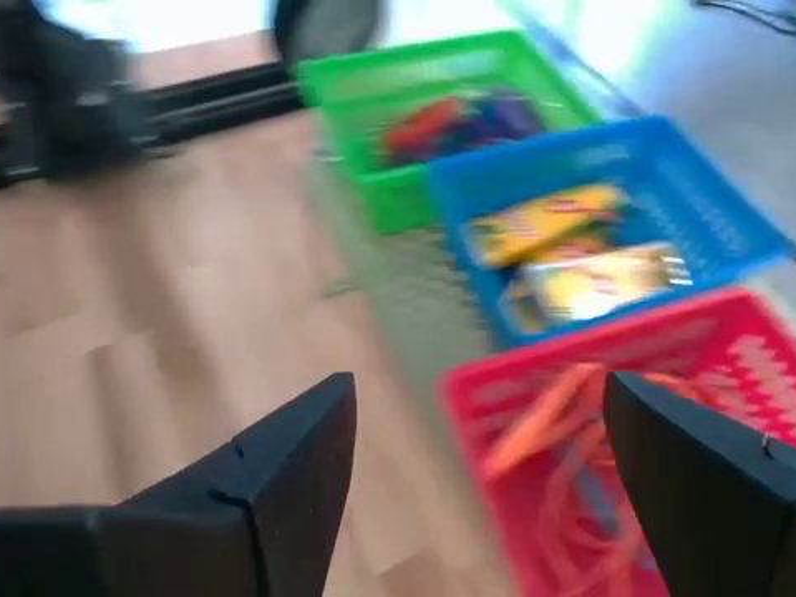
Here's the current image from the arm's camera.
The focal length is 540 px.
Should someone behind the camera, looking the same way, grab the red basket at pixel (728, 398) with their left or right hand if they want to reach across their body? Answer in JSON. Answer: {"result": "left"}
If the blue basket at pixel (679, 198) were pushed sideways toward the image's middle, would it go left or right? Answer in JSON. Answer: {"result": "left"}
